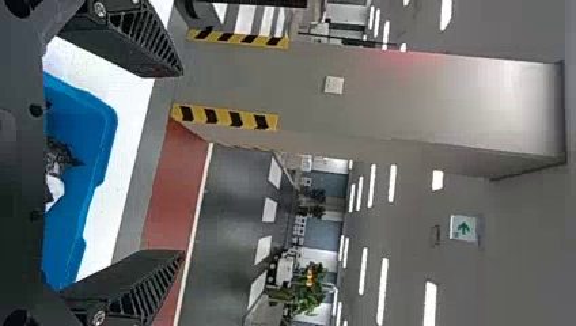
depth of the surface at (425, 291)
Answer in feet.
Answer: The surface at (425, 291) is at a depth of 12.4 feet.
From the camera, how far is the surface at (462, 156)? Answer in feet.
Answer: The z-distance from the camera to the surface at (462, 156) is 7.0 feet.
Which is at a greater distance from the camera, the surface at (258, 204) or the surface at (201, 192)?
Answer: Of the pair the surface at (258, 204) and the surface at (201, 192), the one farther out is the surface at (258, 204).
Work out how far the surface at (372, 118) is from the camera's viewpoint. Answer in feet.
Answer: The camera is separated from the surface at (372, 118) by 6.6 feet.
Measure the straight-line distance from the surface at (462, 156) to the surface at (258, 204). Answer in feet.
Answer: Between the surface at (462, 156) and the surface at (258, 204), the distance is 14.0 feet.
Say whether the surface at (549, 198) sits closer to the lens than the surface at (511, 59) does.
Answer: yes
